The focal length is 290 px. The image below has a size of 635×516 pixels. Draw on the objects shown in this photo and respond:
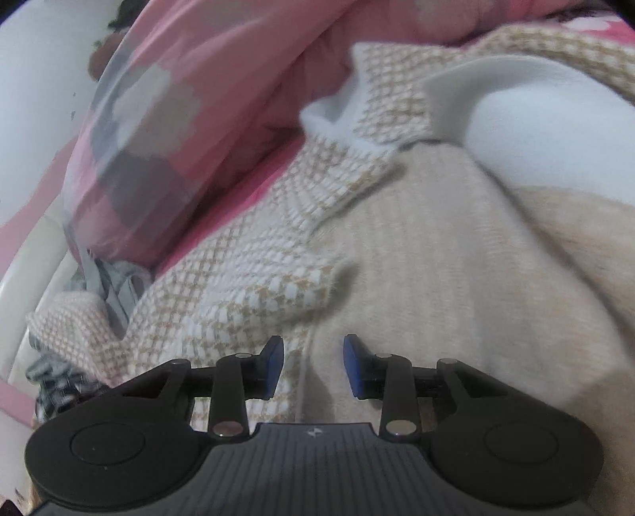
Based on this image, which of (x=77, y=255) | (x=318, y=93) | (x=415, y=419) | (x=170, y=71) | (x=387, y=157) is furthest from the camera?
(x=77, y=255)

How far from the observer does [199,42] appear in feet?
0.701

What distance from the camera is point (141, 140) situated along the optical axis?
11.52 inches

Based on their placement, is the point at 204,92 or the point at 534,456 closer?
the point at 534,456

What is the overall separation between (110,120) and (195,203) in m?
0.195

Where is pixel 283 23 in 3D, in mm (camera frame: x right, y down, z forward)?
(-35, -264, 231)

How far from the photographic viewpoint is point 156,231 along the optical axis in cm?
43.4

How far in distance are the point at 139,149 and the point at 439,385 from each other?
0.389 meters

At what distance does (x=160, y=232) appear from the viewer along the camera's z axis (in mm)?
439

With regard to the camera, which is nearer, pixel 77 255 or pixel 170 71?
pixel 170 71

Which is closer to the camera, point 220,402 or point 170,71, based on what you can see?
point 220,402

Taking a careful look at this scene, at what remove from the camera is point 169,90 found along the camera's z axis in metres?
0.251

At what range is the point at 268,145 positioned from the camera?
384 mm

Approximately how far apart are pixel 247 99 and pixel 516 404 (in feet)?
1.273

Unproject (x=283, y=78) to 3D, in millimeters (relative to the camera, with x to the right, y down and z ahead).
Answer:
(-40, -241, 311)

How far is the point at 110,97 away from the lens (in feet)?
0.803

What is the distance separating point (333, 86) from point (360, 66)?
0.111 metres

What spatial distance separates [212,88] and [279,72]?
0.285 ft

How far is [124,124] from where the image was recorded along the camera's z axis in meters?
0.269

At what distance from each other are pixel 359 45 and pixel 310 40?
0.305ft

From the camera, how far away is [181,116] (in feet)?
0.938

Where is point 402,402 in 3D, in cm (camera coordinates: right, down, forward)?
(2.2, 3.2, 6.8)

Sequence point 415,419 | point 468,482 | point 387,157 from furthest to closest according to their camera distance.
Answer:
point 387,157 → point 415,419 → point 468,482
